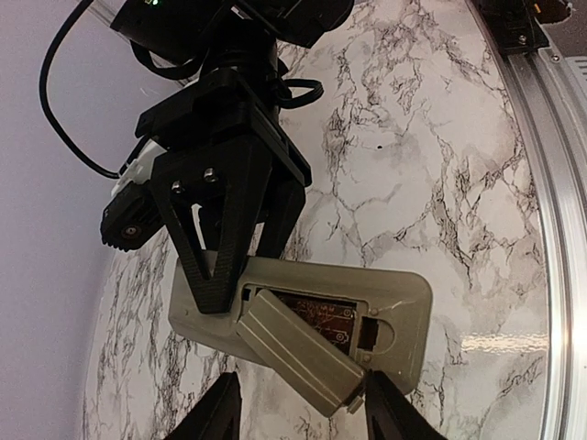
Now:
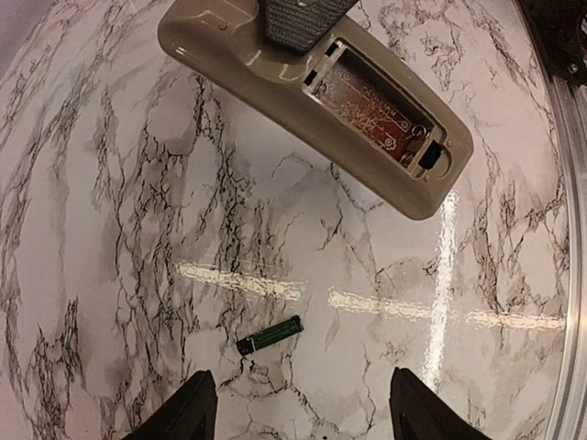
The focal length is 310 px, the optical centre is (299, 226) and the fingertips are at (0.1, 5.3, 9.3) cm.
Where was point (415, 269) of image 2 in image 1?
[388, 238]
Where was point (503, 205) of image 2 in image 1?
[457, 178]
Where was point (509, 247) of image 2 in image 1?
[466, 207]
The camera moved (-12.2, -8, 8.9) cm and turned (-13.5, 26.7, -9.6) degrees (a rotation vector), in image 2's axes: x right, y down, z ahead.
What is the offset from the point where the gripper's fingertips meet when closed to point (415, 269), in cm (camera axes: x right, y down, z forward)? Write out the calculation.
In image 1: (388, 238)
Lens distortion: small
Corrected for the turn = (388, 238) rotated by (13.5, -26.7, 9.6) degrees = (244, 166)
Shift in x = 244 - 415 = -171 px
Pixels from centre = 244 - 299 = -55 px
Depth = (focal length * move right - pixels from centre * move ahead) / shift = (310 * (-12.2) - (-55) * 8.9) / (-171) = (-3782 - (-489.5)) / (-171) = -3292.5 / (-171) = 19.3 cm
Right of the camera ~ 7.6 cm
Down from the camera ~ 2.8 cm
Offset = (right, down, depth) - fingertips = (7.6, 2.8, 19.3) - (0.1, 5.3, 9.3) = (7.5, -2.5, 10.0) cm
Is that point where the fingertips would close? no
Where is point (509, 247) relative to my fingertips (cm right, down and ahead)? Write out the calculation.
In image 1: (466, 207)
Lens distortion: too large to triangulate
Depth by eye ~ 18.8 cm
Right of the camera ~ 15.2 cm
Down from the camera ~ 1.5 cm
Offset = (right, down, depth) - fingertips = (15.2, 1.5, 18.8) - (0.1, 5.3, 9.3) = (15.1, -3.8, 9.5) cm
Is that point where the fingertips would close? no
